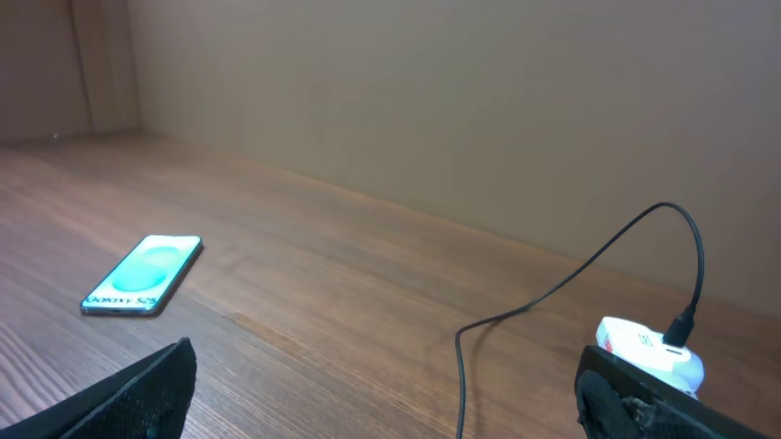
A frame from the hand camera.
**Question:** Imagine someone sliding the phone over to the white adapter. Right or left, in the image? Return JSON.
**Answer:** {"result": "right"}

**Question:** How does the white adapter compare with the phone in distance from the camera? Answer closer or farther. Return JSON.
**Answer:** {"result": "closer"}

